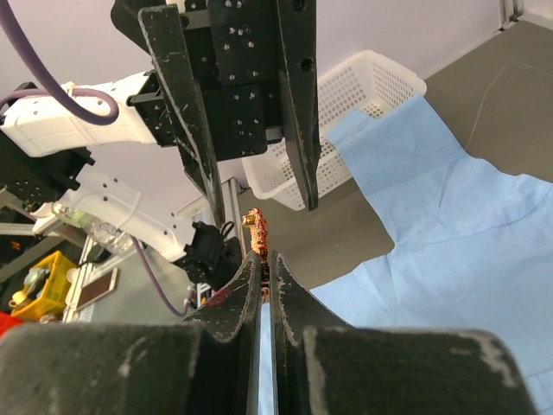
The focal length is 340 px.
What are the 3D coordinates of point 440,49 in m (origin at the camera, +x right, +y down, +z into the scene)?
(0.374, -0.367, 0.765)

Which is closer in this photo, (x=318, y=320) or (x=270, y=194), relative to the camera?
(x=318, y=320)

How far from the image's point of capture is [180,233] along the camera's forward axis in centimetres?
54.8

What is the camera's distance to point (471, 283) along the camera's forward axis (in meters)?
0.436

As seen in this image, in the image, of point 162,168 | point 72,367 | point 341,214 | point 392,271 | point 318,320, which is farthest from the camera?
point 162,168

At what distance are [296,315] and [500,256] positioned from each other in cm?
45.5

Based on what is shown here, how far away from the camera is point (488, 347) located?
0.033 metres

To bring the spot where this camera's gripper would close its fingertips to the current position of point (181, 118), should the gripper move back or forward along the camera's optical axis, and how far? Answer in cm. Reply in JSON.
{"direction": "forward", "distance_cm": 3.4}

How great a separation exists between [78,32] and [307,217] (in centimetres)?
54.8

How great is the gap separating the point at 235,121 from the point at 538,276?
15.97 inches

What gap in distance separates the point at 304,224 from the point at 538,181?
0.372 meters

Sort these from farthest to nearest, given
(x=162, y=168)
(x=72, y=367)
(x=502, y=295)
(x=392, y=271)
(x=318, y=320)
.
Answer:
(x=162, y=168)
(x=392, y=271)
(x=502, y=295)
(x=318, y=320)
(x=72, y=367)

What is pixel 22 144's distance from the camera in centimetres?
38.3

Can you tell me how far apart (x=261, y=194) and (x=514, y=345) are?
43.3 centimetres

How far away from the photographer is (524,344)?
37.0cm

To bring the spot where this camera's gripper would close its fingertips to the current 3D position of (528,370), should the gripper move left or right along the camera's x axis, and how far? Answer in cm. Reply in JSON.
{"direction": "right", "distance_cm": 27.1}

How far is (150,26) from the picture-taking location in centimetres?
17.4

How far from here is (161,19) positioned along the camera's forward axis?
0.174m

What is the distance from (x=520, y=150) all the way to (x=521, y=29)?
32.5 centimetres

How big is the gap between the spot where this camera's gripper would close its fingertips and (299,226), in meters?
0.518

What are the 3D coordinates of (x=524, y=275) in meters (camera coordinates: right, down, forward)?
(0.302, 0.079, 0.408)

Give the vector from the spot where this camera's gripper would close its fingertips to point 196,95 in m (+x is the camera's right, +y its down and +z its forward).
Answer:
(-0.040, -0.083, 0.035)

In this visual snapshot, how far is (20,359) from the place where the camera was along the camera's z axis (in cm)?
3.2

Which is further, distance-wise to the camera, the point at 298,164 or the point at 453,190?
the point at 453,190

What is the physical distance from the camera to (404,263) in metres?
0.500

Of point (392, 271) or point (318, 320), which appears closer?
point (318, 320)

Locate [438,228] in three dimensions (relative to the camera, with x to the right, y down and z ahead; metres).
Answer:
(0.240, 0.027, 0.498)
